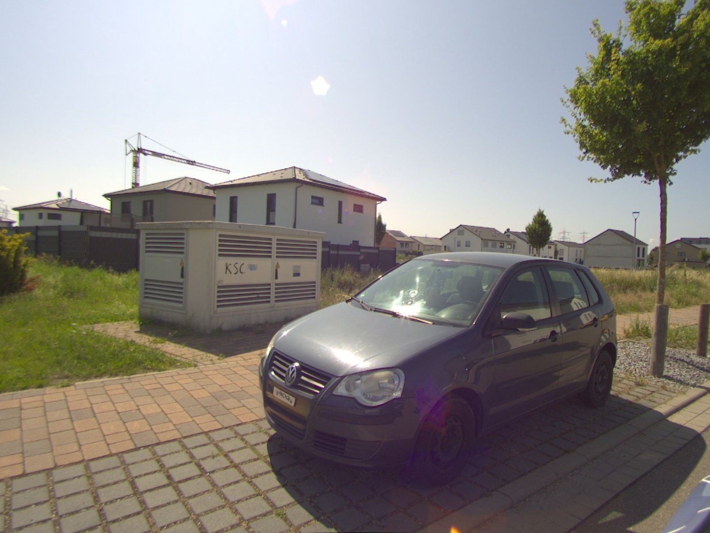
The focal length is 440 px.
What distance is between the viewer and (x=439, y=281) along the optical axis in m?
4.78

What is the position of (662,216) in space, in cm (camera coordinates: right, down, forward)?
(467, -74, 661)

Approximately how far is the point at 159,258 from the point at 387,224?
137 feet

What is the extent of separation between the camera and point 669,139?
6.54m

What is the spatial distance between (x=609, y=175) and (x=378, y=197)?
31.9m

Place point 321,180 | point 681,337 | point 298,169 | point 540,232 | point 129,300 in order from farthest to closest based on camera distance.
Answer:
1. point 540,232
2. point 298,169
3. point 321,180
4. point 129,300
5. point 681,337

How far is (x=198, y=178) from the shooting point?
152 feet

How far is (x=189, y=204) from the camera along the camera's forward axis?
4050cm

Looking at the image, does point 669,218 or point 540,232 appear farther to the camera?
point 540,232

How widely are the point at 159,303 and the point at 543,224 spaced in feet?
121

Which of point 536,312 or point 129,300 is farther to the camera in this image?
point 129,300

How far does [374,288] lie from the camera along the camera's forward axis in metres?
4.24

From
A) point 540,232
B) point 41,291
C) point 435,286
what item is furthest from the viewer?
point 540,232

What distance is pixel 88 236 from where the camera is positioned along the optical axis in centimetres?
1717

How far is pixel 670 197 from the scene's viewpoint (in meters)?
6.51

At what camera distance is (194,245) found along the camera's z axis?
7.23 metres

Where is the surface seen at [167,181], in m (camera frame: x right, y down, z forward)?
(-18.26, -7.89, 43.03)

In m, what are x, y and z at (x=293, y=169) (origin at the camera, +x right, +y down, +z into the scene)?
(-4.65, -7.12, 33.70)

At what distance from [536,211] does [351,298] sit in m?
39.0

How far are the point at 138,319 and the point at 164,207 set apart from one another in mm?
34232

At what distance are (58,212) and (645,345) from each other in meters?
69.8

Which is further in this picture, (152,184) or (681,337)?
(152,184)

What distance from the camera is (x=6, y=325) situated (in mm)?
6696
